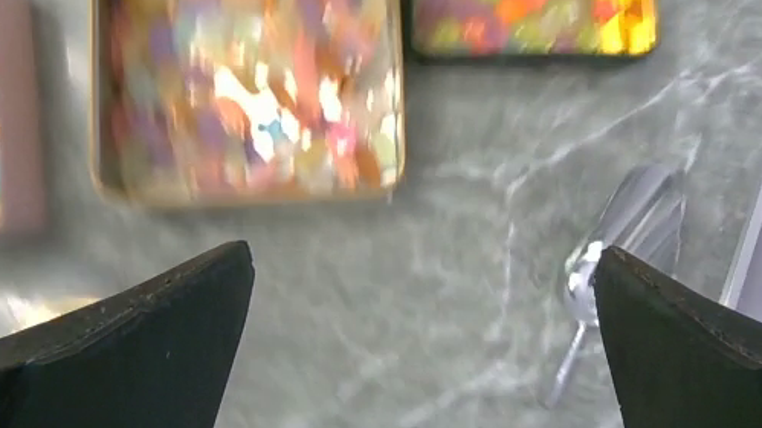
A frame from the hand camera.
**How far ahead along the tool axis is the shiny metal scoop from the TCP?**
15.4 centimetres.

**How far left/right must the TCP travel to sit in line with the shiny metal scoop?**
Right: 13.4 centimetres.

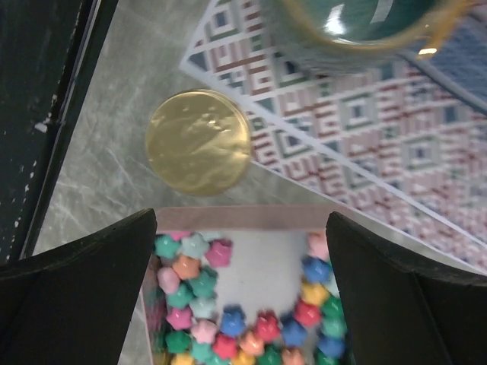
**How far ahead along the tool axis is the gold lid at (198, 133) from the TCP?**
9.5 centimetres.

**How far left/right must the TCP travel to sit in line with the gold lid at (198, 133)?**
Left: 3.5 centimetres.

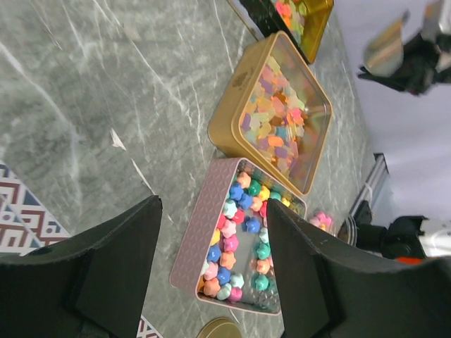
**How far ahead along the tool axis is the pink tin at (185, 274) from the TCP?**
2.4 centimetres.

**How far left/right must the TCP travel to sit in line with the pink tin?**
Left: 3.8 centimetres.

